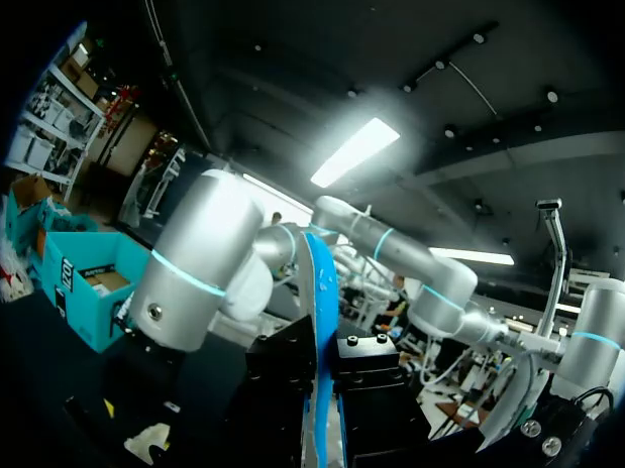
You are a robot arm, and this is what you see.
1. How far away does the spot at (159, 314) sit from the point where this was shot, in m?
roughly 0.15 m
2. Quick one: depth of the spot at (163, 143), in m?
roughly 3.11 m
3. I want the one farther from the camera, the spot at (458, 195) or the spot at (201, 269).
the spot at (458, 195)
